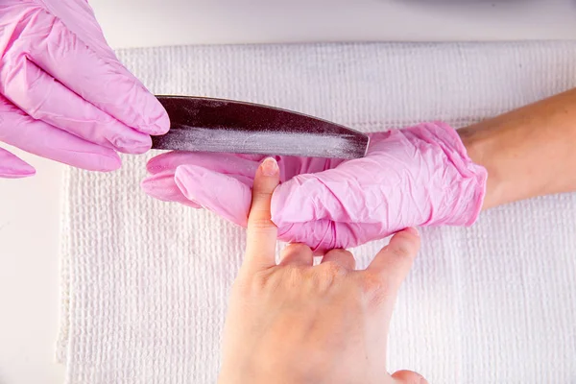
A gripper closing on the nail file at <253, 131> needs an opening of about 2.4 cm.
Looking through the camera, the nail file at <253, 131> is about 38.3 cm away.
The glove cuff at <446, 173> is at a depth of 41.5 cm.
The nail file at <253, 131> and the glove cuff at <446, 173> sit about 11.2 cm from each other.
